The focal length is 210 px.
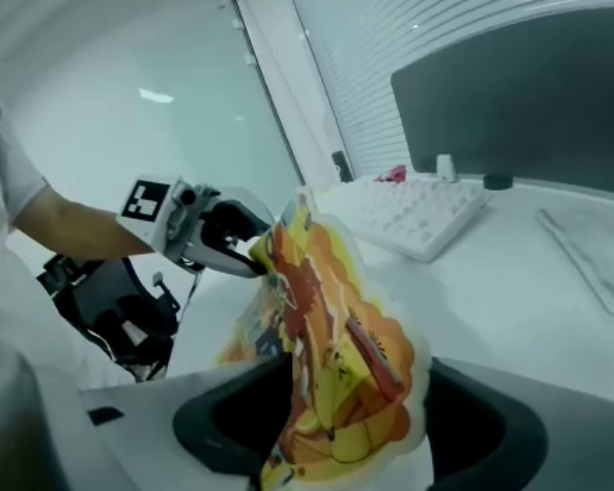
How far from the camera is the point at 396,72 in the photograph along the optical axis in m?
0.363

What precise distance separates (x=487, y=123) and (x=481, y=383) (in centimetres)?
40.2

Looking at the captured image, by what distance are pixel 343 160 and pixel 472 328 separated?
0.613 metres

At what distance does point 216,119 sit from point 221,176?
444mm

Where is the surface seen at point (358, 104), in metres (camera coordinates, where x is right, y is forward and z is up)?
(0.147, 0.592, 0.454)

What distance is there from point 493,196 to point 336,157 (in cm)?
47.6

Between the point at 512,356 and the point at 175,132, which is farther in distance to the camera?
the point at 175,132

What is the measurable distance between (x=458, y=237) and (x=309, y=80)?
2023 mm

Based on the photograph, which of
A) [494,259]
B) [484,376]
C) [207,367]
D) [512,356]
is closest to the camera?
[484,376]

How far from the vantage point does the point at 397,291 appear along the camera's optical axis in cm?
18.3

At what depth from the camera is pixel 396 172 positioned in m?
0.467

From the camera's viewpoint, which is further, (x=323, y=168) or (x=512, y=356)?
(x=323, y=168)

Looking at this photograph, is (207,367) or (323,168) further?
(323,168)

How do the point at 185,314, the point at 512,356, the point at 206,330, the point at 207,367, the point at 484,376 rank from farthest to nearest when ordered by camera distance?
the point at 185,314 > the point at 206,330 > the point at 207,367 > the point at 512,356 > the point at 484,376

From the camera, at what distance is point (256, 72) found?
1415mm

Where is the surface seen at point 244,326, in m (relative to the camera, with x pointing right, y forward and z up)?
(-0.074, 0.236, -0.092)

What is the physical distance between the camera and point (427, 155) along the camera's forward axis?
0.411m

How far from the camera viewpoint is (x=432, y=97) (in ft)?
1.042

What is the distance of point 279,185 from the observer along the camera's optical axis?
5.712ft

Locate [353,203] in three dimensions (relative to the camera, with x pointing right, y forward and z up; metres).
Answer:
(0.083, 0.378, 0.078)

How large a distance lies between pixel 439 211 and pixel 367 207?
126 mm

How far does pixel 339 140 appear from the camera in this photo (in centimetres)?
79.7

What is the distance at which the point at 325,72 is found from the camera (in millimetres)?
658
